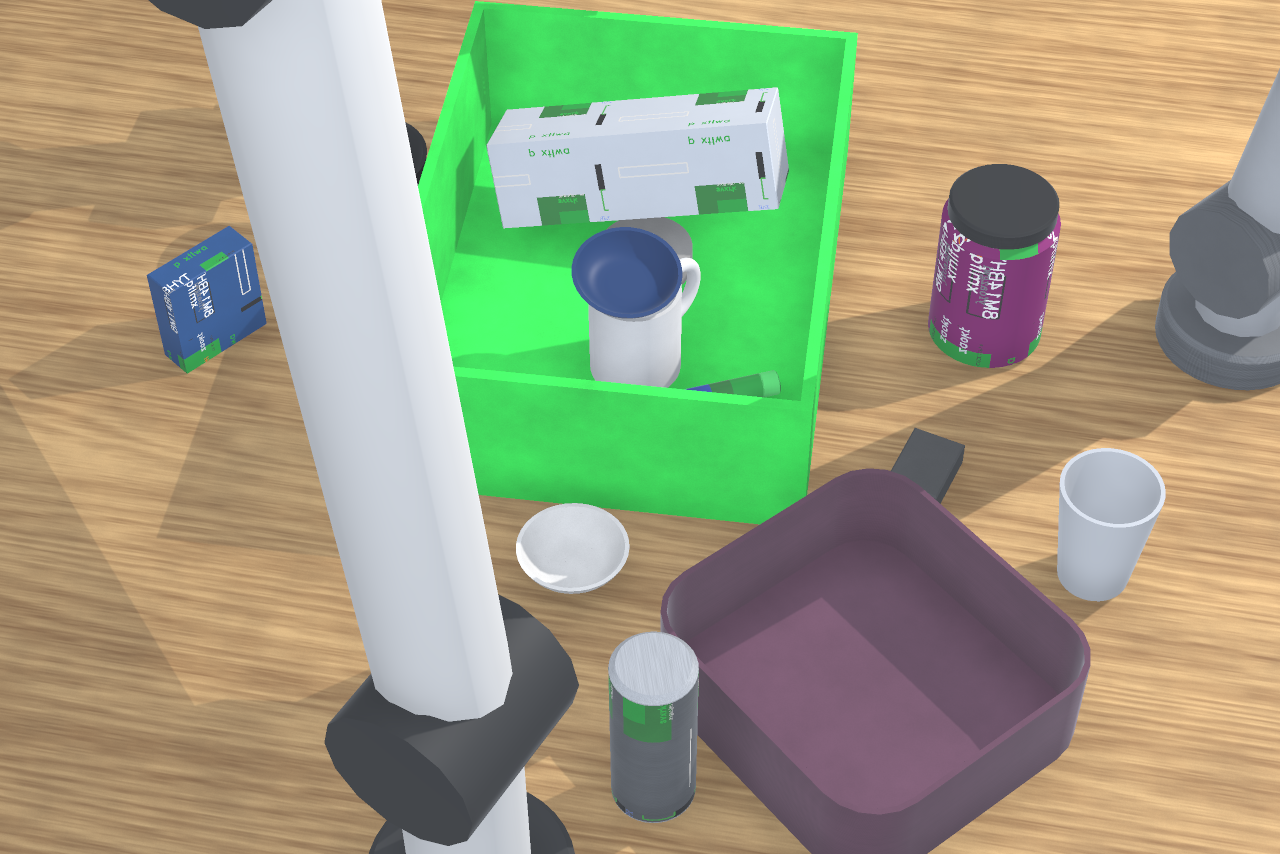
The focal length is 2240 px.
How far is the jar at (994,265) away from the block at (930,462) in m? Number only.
0.15
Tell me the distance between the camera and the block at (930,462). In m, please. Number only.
1.57
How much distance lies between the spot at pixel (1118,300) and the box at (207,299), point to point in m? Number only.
0.68
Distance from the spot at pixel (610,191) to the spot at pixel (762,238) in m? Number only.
0.13
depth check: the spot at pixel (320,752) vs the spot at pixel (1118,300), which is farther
spot at pixel (1118,300)
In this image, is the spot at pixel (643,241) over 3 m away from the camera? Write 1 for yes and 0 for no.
0
